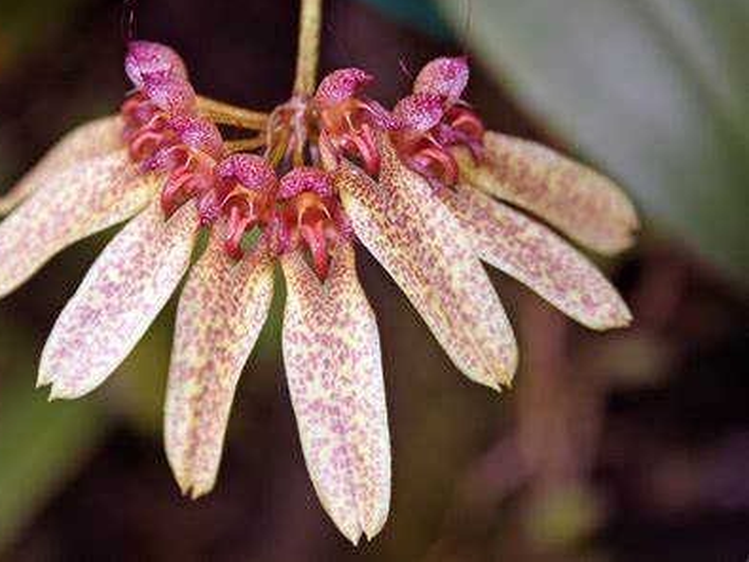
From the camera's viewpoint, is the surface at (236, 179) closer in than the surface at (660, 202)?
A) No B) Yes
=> B
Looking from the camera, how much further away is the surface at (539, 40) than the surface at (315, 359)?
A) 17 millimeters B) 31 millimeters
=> B
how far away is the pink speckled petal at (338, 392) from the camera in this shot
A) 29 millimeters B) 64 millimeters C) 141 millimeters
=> C
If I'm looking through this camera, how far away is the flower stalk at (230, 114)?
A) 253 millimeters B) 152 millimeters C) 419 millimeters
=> B
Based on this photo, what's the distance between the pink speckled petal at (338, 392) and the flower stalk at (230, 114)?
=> 26 millimeters
